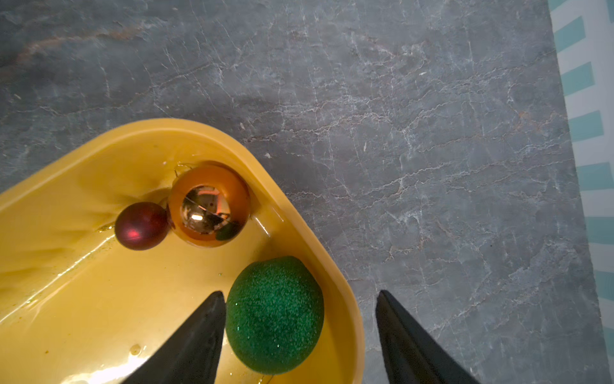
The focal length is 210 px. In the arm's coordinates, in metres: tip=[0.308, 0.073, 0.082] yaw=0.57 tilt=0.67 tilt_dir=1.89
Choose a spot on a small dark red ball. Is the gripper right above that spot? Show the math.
Small dark red ball: pixel (141, 224)
Where the gripper would land: (296, 296)
Error right in the picture ~ -0.089 m
Error up in the picture ~ 0.033 m
Picture right, in the arm's axes = (cos(yaw), sin(yaw)) = (cos(0.57), sin(0.57)) = (0.842, 0.540)
Picture up, in the arm's axes = (-sin(yaw), cos(yaw)) = (-0.540, 0.842)
Move = error right * picture right + error up * picture up = -0.089 * (0.842, 0.540) + 0.033 * (-0.540, 0.842) = (-0.093, -0.020) m
Goal = tip + move = (0.308, 0.073) + (-0.093, -0.020) = (0.215, 0.053) m
Length of the move = sqrt((-0.093)**2 + (-0.020)**2) = 0.095 m
Lined up (within 0.02 m)? 0.095 >= 0.02, so no
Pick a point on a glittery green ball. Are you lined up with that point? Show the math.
Glittery green ball: pixel (276, 299)
Where the gripper would land: (296, 296)
Error right in the picture ~ -0.011 m
Error up in the picture ~ -0.002 m
Picture right, in the arm's axes = (cos(yaw), sin(yaw)) = (cos(0.57), sin(0.57)) = (0.842, 0.540)
Picture up, in the arm's axes = (-sin(yaw), cos(yaw)) = (-0.540, 0.842)
Move = error right * picture right + error up * picture up = -0.011 * (0.842, 0.540) + (-0.002) * (-0.540, 0.842) = (-0.008, -0.008) m
Goal = tip + move = (0.308, 0.073) + (-0.008, -0.008) = (0.300, 0.065) m
Length of the move = sqrt((-0.008)**2 + (-0.008)**2) = 0.011 m
Lined up (within 0.02 m)? 0.011 < 0.02, so yes
